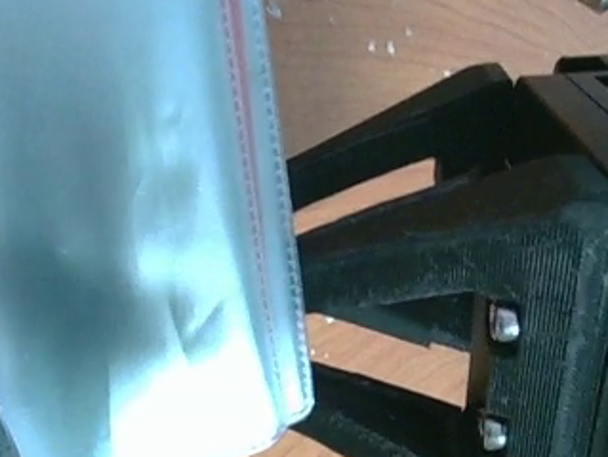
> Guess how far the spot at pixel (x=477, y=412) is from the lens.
0.124 m
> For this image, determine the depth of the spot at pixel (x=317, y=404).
0.131 m
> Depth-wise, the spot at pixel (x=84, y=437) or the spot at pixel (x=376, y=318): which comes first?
the spot at pixel (x=84, y=437)
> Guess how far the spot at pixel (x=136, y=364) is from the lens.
0.104 m
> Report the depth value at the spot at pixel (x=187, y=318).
0.108 m
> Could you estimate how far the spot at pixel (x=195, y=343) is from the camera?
0.109 m
